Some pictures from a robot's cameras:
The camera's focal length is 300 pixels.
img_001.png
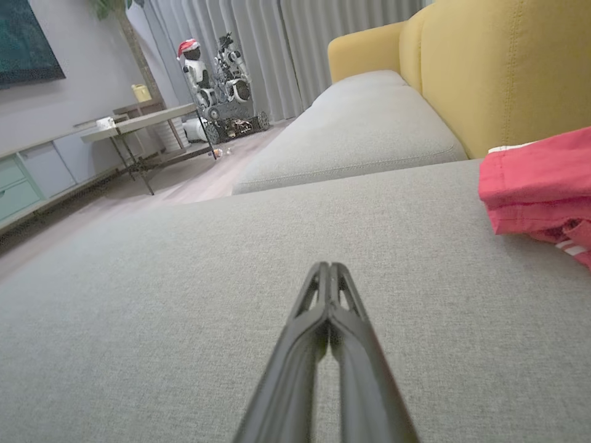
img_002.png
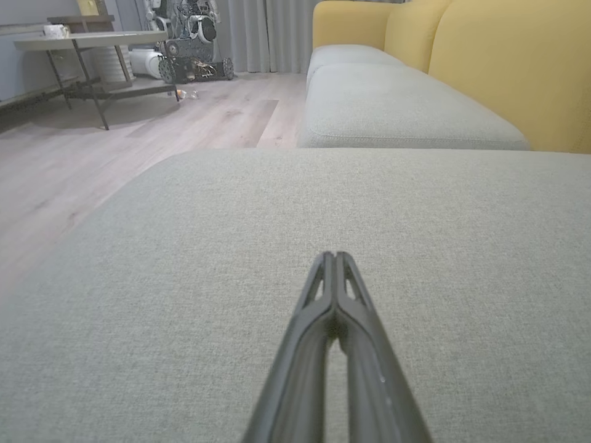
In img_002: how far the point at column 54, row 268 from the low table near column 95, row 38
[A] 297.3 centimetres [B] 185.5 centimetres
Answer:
[B]
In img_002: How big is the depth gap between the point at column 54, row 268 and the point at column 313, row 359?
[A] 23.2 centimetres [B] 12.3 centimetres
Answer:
[A]
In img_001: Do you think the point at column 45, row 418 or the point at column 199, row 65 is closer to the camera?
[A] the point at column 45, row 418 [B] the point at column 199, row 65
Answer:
[A]
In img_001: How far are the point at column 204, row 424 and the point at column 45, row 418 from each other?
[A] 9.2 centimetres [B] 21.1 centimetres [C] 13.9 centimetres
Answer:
[C]
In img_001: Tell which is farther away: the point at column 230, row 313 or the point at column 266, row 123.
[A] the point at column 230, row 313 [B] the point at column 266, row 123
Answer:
[B]
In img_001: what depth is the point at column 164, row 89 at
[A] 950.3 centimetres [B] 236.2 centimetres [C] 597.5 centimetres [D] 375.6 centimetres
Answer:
[D]
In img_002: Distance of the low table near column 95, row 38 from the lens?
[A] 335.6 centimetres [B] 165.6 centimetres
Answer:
[B]
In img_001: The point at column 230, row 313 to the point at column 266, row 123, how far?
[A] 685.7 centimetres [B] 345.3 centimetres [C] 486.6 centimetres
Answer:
[B]
